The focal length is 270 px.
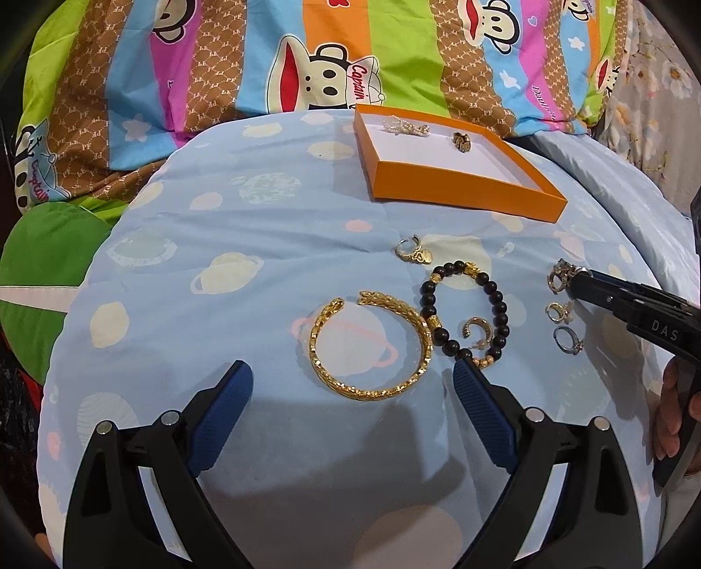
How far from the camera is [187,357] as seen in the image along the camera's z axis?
114 millimetres

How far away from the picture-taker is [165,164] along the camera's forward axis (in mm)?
243

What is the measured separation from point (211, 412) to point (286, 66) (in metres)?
0.509

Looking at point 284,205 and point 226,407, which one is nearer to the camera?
point 226,407

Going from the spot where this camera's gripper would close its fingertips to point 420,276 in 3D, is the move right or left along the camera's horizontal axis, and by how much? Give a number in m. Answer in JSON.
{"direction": "right", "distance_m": 0.043}

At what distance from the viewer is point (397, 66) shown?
1.262 ft

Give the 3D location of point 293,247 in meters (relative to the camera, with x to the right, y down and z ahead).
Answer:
(-0.036, -0.023, 0.166)

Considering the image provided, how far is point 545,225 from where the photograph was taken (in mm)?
217

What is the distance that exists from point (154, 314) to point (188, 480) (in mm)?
116

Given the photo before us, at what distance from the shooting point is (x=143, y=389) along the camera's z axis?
0.323 feet

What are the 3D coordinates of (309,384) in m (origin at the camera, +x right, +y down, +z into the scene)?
(-0.018, 0.045, 0.114)

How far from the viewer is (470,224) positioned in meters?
0.196

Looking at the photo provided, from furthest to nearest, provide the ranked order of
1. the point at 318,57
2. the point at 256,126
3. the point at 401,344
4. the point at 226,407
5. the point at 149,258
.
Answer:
the point at 318,57, the point at 256,126, the point at 149,258, the point at 401,344, the point at 226,407

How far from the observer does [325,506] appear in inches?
3.18

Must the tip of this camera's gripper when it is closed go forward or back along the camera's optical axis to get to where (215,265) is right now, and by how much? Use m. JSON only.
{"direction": "forward", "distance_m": 0.022}

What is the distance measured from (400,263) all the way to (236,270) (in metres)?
0.100

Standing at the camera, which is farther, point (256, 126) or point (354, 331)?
point (256, 126)

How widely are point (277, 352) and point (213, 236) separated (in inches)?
3.96

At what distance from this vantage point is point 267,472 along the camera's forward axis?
8.7cm

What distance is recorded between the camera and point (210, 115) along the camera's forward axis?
0.366 metres

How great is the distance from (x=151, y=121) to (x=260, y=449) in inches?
22.50

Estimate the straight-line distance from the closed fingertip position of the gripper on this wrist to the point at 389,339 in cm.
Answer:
2.1

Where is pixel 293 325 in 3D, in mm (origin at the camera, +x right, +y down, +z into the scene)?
(-28, 21, 133)

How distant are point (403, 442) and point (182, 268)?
0.160 meters

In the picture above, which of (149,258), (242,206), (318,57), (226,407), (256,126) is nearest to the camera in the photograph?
(226,407)

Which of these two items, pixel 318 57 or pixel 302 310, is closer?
pixel 302 310

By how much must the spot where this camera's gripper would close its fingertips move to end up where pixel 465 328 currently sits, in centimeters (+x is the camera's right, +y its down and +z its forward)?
(6.3, -1.1, 0.6)
